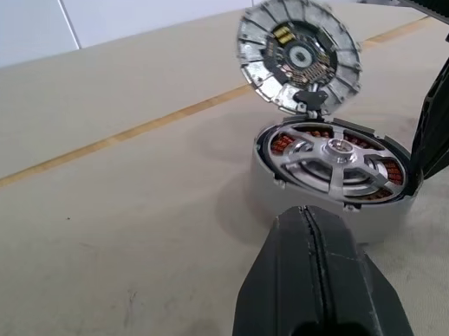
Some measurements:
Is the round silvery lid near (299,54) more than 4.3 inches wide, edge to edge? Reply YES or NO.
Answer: NO
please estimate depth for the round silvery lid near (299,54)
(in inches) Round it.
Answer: 8 inches
